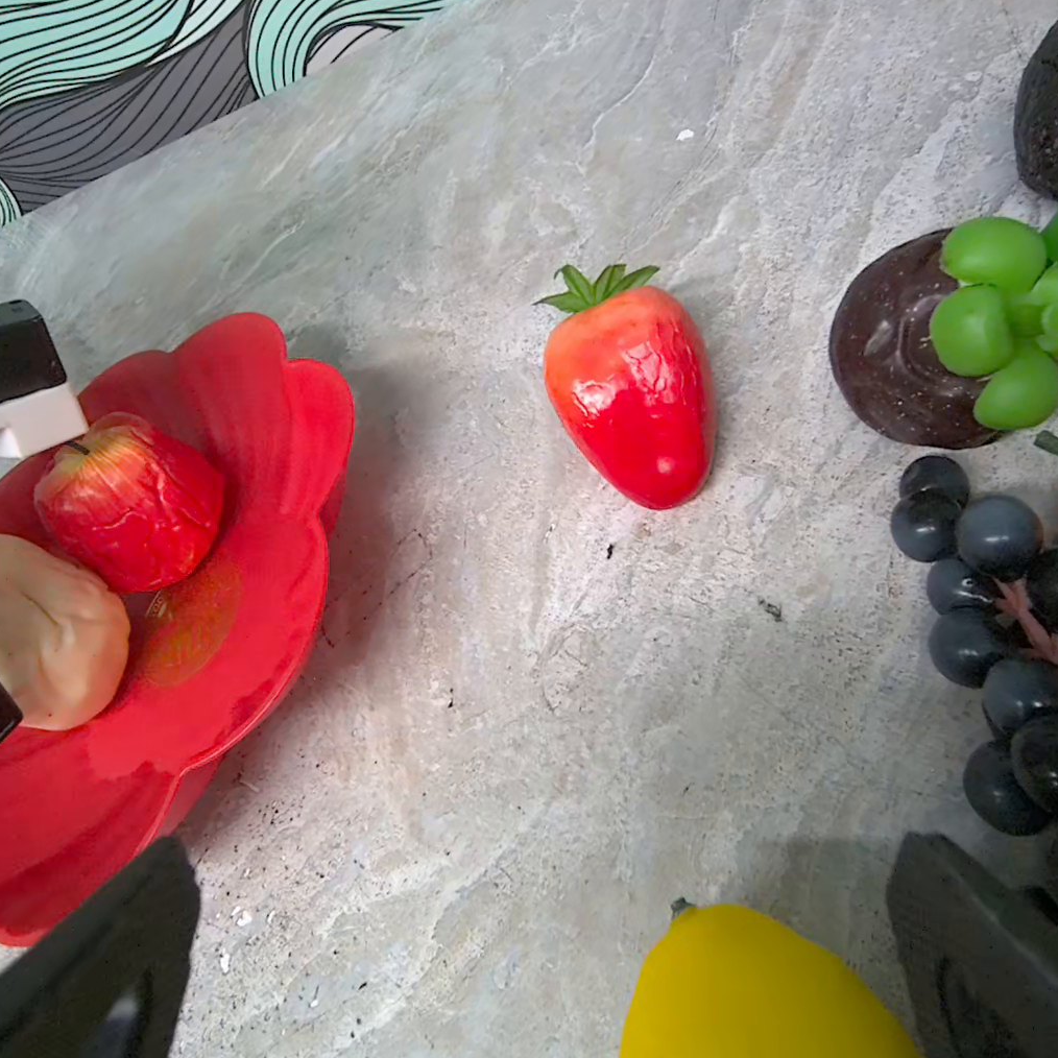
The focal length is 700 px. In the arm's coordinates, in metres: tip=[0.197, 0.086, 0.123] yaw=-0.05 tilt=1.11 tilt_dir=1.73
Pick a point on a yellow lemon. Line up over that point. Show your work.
Yellow lemon: pixel (746, 1015)
Where the gripper would land: (680, 920)
Gap right in the picture ≈ 0.014 m
Gap up in the picture ≈ -0.016 m
Picture right, in the arm's axes = (cos(yaw), sin(yaw)) = (cos(-0.05), sin(-0.05)) = (0.999, -0.050)
Picture up, in the arm's axes = (-sin(yaw), cos(yaw)) = (0.050, 0.999)
Move = gap right * picture right + gap up * picture up = 0.014 * (0.999, -0.050) + (-0.016) * (0.050, 0.999) = (0.013, -0.017) m
Target = tip + move = (0.197, 0.086) + (0.013, -0.017) = (0.210, 0.069) m
Length of the move = sqrt(0.013^2 + (-0.017)^2) = 0.021 m
Already lined up (within 0.02 m)? 0.021 >= 0.02, so no
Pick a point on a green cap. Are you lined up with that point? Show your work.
Green cap: pixel (974, 333)
Where the gripper would land: (680, 920)
Gap right in the picture ≈ 0.093 m
Gap up in the picture ≈ 0.113 m
Picture right, in the arm's axes = (cos(yaw), sin(yaw)) = (cos(-0.05), sin(-0.05)) = (0.999, -0.050)
Picture up, in the arm's axes = (-sin(yaw), cos(yaw)) = (0.050, 0.999)
Move = gap right * picture right + gap up * picture up = 0.093 * (0.999, -0.050) + 0.113 * (0.050, 0.999) = (0.099, 0.108) m
Target = tip + move = (0.197, 0.086) + (0.099, 0.108) = (0.296, 0.194) m
Length of the move = sqrt(0.099^2 + 0.108^2) = 0.147 m
Lined up (within 0.02 m)? 0.147 >= 0.02, so no
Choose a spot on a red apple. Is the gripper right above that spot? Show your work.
Red apple: pixel (130, 506)
Where the gripper would land: (680, 920)
Gap right in the picture ≈ -0.216 m
Gap up in the picture ≈ 0.147 m
Picture right, in the arm's axes = (cos(yaw), sin(yaw)) = (cos(-0.05), sin(-0.05)) = (0.999, -0.050)
Picture up, in the arm's axes = (-sin(yaw), cos(yaw)) = (0.050, 0.999)
Move = gap right * picture right + gap up * picture up = -0.216 * (0.999, -0.050) + 0.147 * (0.050, 0.999) = (-0.208, 0.158) m
Target = tip + move = (0.197, 0.086) + (-0.208, 0.158) = (-0.011, 0.244) m
Length of the move = sqrt((-0.208)^2 + 0.158^2) = 0.261 m
Lined up (within 0.02 m)? 0.261 >= 0.02, so no
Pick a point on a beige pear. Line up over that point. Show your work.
Beige pear: pixel (42, 636)
Where the gripper would land: (680, 920)
Gap right in the picture ≈ -0.246 m
Gap up in the picture ≈ 0.100 m
Picture right, in the arm's axes = (cos(yaw), sin(yaw)) = (cos(-0.05), sin(-0.05)) = (0.999, -0.050)
Picture up, in the arm's axes = (-sin(yaw), cos(yaw)) = (0.050, 0.999)
Move = gap right * picture right + gap up * picture up = -0.246 * (0.999, -0.050) + 0.100 * (0.050, 0.999) = (-0.241, 0.112) m
Target = tip + move = (0.197, 0.086) + (-0.241, 0.112) = (-0.044, 0.198) m
Length of the move = sqrt((-0.241)^2 + 0.112^2) = 0.266 m
Already lined up (within 0.02 m)? 0.266 >= 0.02, so no
